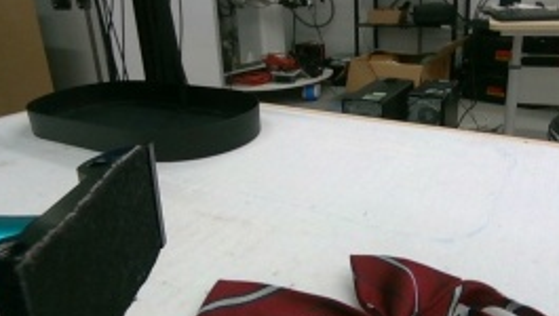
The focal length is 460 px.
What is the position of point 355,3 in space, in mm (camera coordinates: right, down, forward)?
(553, -1123, 3245)

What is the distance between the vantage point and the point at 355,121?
50.6 cm

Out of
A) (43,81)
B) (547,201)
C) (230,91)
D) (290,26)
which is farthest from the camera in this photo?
(290,26)

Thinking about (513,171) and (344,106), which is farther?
(344,106)

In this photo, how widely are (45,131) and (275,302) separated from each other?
1.286 feet

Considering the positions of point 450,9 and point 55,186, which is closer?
point 55,186

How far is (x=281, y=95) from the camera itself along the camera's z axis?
3209 millimetres

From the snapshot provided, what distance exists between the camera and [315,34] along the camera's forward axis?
366.0 centimetres

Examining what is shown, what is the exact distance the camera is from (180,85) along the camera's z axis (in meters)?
0.593

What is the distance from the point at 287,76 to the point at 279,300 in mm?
2995

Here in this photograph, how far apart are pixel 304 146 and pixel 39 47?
73.76 inches

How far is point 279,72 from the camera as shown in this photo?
10.338 ft

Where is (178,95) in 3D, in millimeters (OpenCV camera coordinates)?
(-128, -81, 601)

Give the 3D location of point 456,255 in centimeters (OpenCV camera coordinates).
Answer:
(10.2, 5.7, 25.8)

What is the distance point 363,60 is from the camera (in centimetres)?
284.1

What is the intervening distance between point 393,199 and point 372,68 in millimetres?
2576

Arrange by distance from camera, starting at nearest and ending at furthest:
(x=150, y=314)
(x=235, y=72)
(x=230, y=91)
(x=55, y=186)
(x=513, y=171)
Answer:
(x=150, y=314), (x=513, y=171), (x=55, y=186), (x=230, y=91), (x=235, y=72)

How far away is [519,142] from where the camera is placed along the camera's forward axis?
1.346ft

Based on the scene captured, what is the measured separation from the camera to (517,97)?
174.6 cm

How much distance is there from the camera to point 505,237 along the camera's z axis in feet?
0.884

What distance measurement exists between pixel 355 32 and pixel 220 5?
996mm

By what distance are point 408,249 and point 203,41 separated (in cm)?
258.3
